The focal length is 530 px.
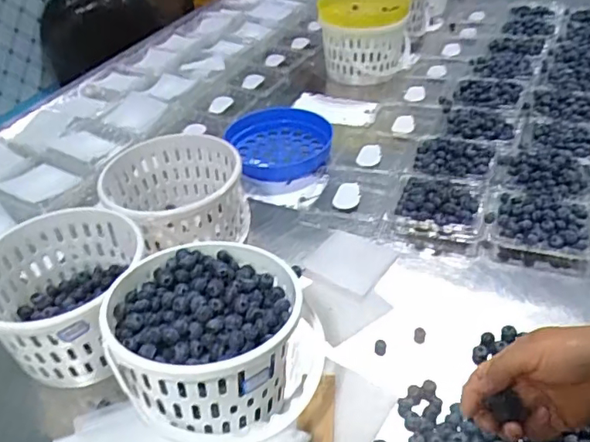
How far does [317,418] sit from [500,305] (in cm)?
26.3

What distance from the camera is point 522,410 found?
17.00 inches

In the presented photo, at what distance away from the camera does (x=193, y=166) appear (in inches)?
30.82

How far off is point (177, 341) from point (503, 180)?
0.54 metres

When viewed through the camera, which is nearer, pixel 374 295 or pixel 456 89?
pixel 374 295

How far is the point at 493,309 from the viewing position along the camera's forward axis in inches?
24.47

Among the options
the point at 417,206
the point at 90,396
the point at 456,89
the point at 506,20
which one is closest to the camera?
the point at 90,396

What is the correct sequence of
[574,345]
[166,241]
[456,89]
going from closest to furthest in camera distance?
[574,345]
[166,241]
[456,89]

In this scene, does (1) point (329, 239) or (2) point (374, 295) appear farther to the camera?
(1) point (329, 239)

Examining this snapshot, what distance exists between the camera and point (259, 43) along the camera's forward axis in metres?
1.29

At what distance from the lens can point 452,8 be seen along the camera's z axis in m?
1.42

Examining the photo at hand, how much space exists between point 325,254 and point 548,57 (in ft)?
2.30

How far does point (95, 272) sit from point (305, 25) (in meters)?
1.01

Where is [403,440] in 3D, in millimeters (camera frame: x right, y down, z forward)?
(102, 206, 498)

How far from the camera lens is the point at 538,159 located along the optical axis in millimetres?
787

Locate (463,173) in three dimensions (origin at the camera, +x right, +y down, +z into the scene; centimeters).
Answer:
(24.7, -7.0, 77.8)

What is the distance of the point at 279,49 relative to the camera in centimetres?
129.4

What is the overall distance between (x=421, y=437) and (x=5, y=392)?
431 millimetres

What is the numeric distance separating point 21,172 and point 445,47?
926 millimetres

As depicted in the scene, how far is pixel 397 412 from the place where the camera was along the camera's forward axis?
519mm

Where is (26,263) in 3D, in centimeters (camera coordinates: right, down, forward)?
(-31.8, 5.1, 62.9)

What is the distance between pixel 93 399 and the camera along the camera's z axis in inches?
23.24

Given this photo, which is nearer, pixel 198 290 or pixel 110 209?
pixel 198 290
